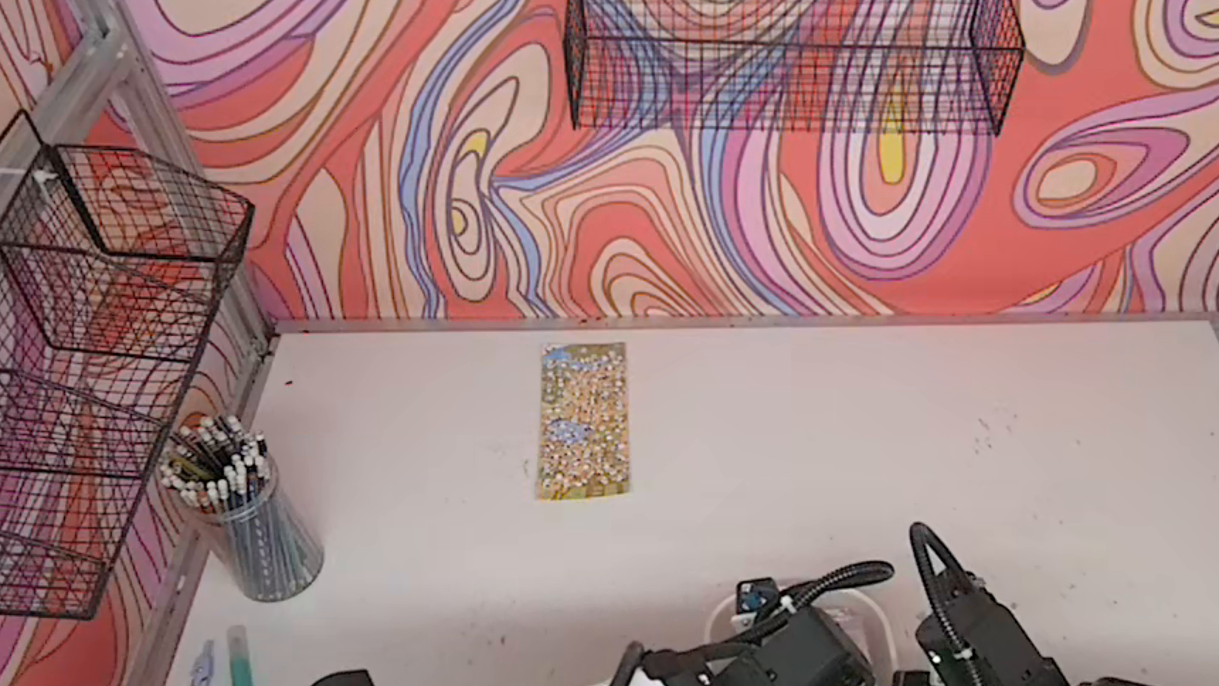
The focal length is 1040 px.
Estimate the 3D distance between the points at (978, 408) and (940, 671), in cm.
50.6
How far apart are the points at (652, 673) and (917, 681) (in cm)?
26.7
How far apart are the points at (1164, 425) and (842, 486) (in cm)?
36.6
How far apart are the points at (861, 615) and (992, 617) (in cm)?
25.4
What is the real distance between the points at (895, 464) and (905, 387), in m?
0.12
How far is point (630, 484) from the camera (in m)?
1.08
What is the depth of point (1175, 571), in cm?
101.1
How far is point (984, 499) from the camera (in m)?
1.07
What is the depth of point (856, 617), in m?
0.93
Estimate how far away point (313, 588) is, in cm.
100.2
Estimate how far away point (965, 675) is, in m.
0.67
